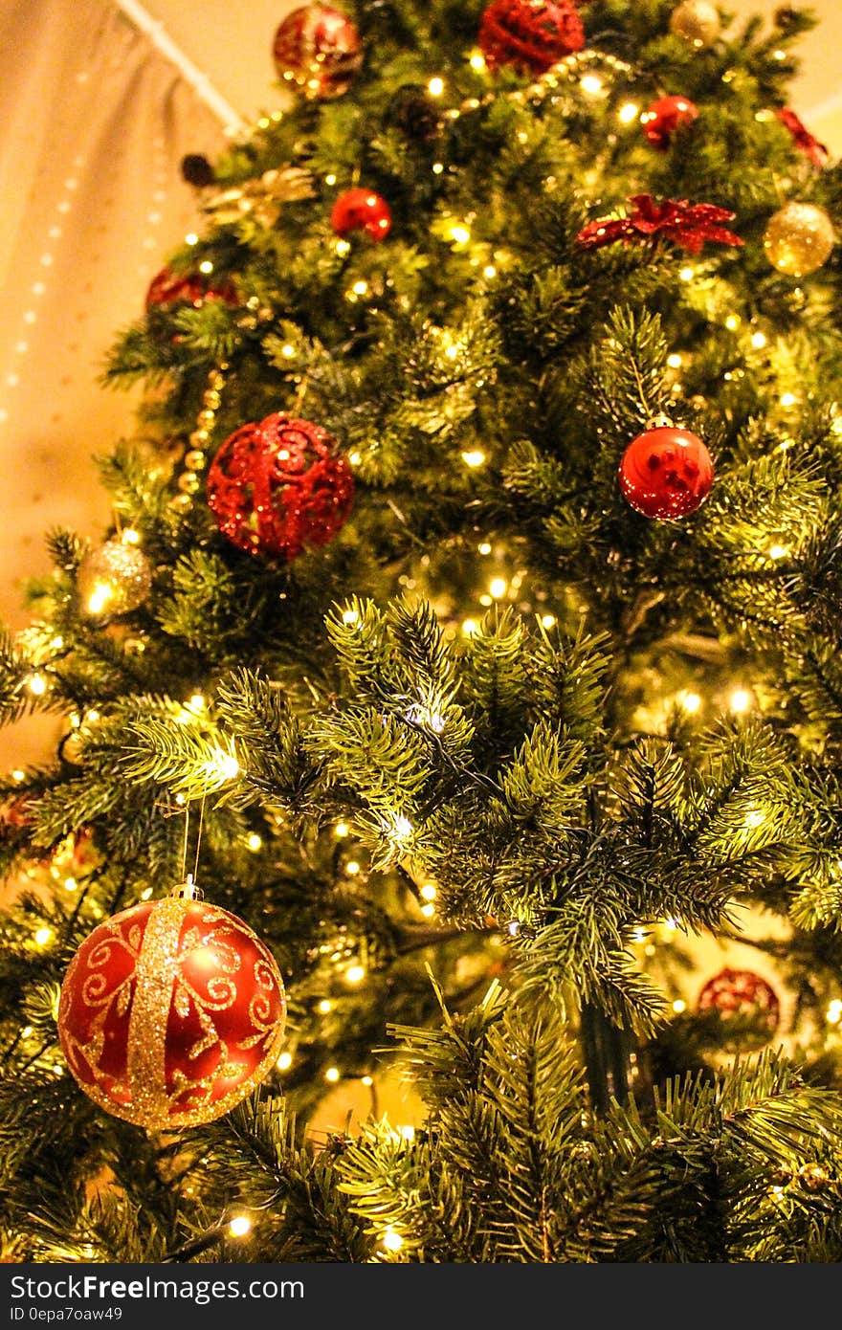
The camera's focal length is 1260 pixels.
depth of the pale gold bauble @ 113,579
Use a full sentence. The distance between the lens and the pale gold bauble @ 113,579 is 0.907 m.
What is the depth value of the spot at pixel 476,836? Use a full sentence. Relative to the camera, the spot at pixel 476,836 sits at a depth of 0.644 m.
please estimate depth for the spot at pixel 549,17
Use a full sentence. From where the picture was taken, the spot at pixel 549,17 is about 1.050 m away.
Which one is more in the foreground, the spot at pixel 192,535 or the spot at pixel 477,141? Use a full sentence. In this photo, of the spot at pixel 192,535 and the spot at pixel 477,141, the one closer to the camera is the spot at pixel 192,535.
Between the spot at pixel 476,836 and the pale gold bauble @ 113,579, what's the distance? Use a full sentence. The estimated distance from the pale gold bauble @ 113,579 to the spot at pixel 476,836 is 0.393 m.
